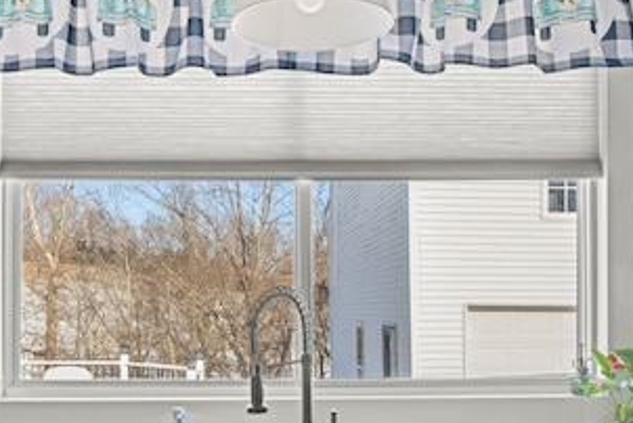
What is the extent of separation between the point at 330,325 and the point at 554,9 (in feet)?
3.43

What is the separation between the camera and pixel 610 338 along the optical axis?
2576 mm

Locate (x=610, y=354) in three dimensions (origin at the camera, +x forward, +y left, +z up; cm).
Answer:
(247, -78, -38)

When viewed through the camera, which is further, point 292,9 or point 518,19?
point 518,19

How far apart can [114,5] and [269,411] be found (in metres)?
1.15

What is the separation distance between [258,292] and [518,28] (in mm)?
1005

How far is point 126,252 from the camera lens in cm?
268

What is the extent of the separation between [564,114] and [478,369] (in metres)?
0.76

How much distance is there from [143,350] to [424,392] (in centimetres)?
81

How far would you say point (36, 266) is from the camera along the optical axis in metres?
2.67

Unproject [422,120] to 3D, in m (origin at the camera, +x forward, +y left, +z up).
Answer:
(2.66, -0.29, 0.25)

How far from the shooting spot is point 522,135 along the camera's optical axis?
8.75 ft

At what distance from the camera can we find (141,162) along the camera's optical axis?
2612 millimetres

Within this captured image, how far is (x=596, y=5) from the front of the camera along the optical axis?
2.52m

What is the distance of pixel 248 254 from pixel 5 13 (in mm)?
899

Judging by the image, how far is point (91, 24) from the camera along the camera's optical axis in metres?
2.51

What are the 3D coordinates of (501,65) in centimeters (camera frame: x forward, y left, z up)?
(252, -49, 38)

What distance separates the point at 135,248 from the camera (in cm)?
269

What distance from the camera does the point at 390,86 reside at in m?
2.66

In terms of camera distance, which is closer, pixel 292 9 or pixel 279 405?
pixel 292 9

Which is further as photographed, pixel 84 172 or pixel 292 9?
pixel 84 172
